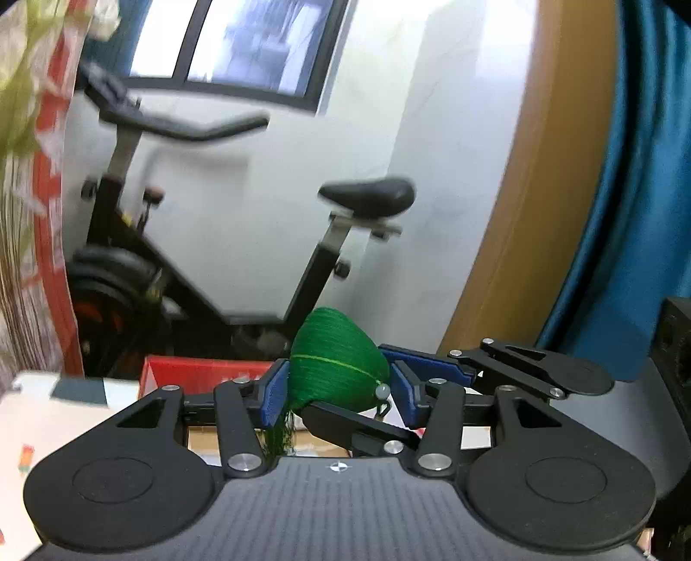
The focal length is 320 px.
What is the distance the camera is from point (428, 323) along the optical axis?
0.81 metres

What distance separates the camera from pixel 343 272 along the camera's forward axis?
870 mm

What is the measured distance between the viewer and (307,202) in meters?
1.04

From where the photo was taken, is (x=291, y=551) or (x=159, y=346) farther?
(x=159, y=346)

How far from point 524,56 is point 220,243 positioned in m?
1.03

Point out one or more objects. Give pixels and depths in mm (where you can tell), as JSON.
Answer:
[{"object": "red box", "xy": [194, 371], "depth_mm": 343}, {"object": "white tabletop", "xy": [56, 414]}, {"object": "blue curtain", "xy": [639, 173]}, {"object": "black exercise bike", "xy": [188, 288], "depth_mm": 759}, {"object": "green thread-wound cone-shaped sachet", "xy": [337, 363]}]

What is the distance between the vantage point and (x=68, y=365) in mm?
510

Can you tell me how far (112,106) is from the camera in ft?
1.26

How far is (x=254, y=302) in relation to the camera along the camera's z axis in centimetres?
113.3

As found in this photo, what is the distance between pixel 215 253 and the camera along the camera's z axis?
1.01 metres

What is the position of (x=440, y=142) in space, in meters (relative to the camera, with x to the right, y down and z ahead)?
(0.276, -0.413, 0.801)

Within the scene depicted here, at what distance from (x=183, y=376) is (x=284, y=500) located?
1.141 ft

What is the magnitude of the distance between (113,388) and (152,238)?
66.7 centimetres

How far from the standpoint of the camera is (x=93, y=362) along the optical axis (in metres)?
0.71

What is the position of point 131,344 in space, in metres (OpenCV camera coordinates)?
(-0.569, 0.145, 0.733)

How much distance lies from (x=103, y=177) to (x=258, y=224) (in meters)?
0.54

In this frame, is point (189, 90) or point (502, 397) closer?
point (502, 397)

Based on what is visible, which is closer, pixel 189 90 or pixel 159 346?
pixel 159 346
